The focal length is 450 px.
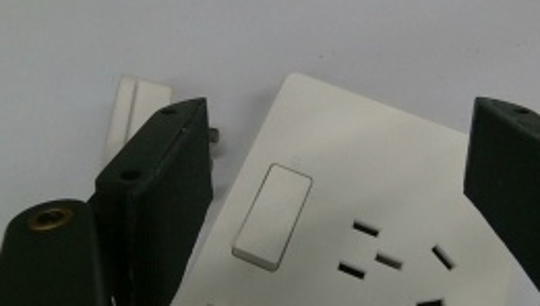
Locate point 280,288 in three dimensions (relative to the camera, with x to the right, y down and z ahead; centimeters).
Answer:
(0.3, 3.7, 12.6)

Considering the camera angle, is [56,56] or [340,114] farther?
[56,56]

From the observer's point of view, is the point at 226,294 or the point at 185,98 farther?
the point at 185,98

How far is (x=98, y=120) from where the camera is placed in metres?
0.177

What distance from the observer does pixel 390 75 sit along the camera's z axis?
17.7cm

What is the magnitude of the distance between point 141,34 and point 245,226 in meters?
0.103

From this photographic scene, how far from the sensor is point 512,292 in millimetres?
143

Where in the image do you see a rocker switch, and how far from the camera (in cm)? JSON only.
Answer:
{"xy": [274, 213], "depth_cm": 13.4}

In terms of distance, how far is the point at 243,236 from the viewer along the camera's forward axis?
132 mm

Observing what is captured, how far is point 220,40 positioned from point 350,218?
9.7 centimetres

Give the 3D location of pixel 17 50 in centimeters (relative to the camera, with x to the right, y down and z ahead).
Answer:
(-10.3, -4.2, 19.1)

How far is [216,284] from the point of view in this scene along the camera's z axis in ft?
0.420

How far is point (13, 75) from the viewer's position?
186mm

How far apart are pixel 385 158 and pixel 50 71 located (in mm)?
137

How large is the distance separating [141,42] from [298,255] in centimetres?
11.4

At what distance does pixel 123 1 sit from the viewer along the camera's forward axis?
0.649ft

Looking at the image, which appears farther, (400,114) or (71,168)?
(71,168)

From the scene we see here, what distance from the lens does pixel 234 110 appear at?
17.5cm
